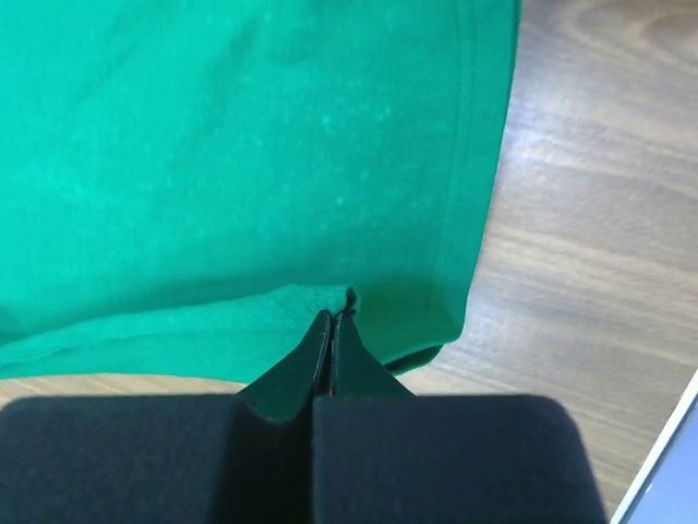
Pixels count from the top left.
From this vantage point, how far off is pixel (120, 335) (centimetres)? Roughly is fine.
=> About 25 centimeters
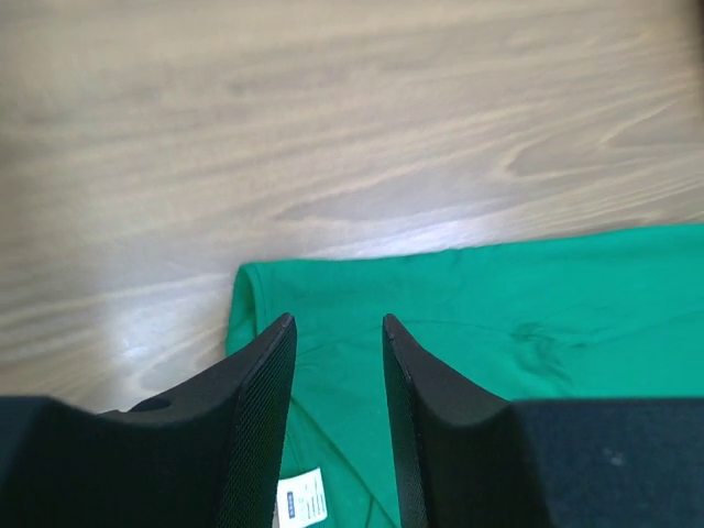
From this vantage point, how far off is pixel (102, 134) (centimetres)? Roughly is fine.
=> About 26 centimeters
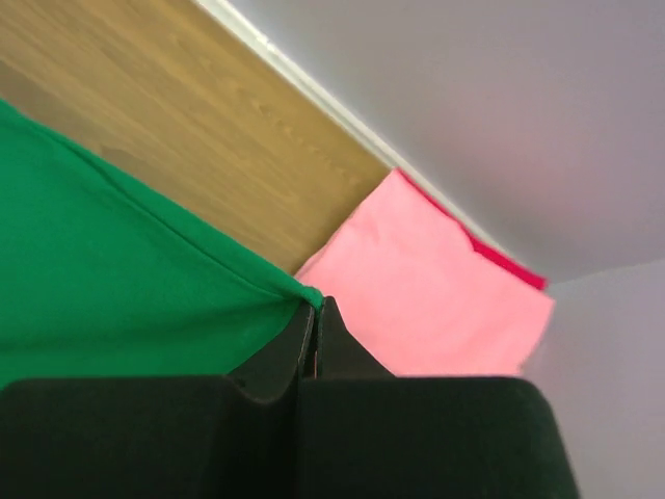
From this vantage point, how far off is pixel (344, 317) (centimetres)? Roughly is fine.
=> About 43 centimeters
